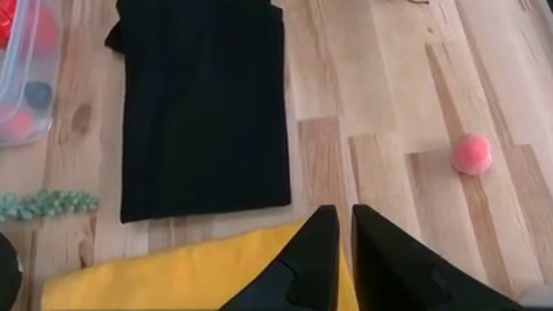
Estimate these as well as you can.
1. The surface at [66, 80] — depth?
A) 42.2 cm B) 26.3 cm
A) 42.2 cm
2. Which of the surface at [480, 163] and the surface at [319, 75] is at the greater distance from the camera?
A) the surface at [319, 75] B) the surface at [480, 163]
A) the surface at [319, 75]
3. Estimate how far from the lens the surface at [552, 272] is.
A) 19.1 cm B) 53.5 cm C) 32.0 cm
C) 32.0 cm
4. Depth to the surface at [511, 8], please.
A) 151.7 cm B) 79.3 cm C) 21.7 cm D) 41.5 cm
D) 41.5 cm
